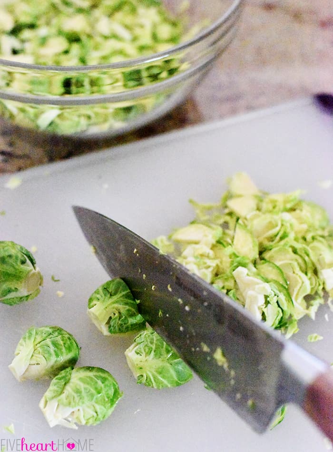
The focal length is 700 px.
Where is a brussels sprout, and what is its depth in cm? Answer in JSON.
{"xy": [80, 397], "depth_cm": 34.7}
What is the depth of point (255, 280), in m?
0.376
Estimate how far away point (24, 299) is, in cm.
38.8
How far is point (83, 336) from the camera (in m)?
0.391
